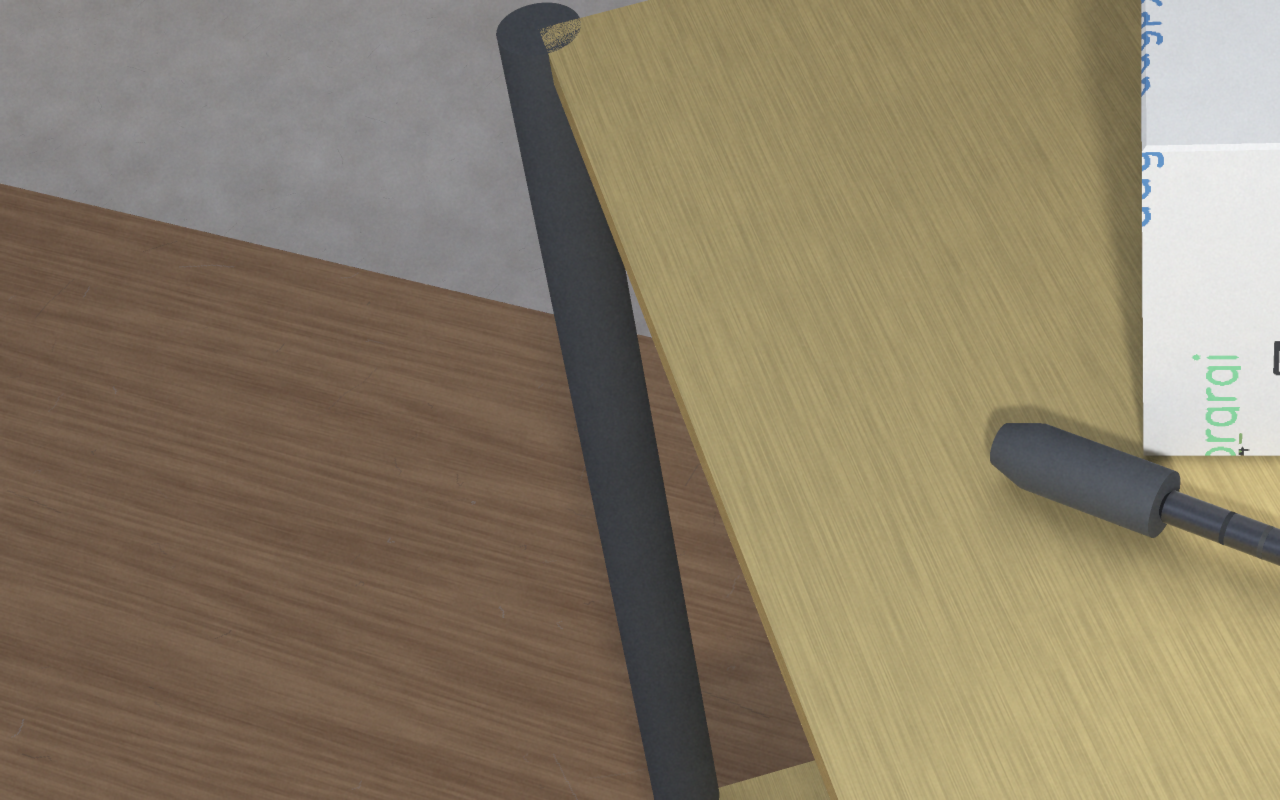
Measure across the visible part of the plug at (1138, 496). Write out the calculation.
Actual size ≈ 1.3 cm
Opposite edges: (1127, 528), (1151, 462)
Size in pixels = √((1151 − 1127)² + (528 − 462)²) = 70 px
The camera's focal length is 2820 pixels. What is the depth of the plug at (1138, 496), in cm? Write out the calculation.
Distance from the camera = focal length × actual size ÷ size in pixels = 2820 × 1.3 ÷ 70 = 52.4 cm
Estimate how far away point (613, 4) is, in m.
2.86
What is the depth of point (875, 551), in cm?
53.3
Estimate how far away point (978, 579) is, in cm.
52.5
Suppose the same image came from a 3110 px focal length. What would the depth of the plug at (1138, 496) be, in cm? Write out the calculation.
Distance from the camera = focal length × actual size ÷ size in pixels = 3110 × 1.3 ÷ 70 = 57.8 cm
